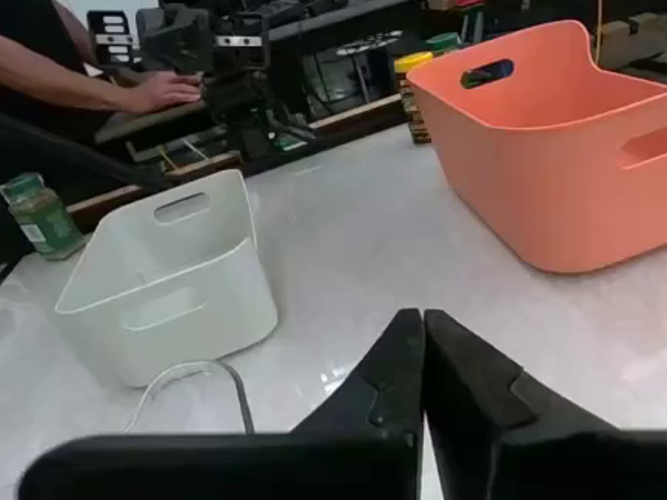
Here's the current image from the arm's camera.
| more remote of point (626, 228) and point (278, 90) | point (278, 90) |
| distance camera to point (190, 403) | 358 mm |
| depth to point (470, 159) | 368 mm |
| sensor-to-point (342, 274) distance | 440 mm |
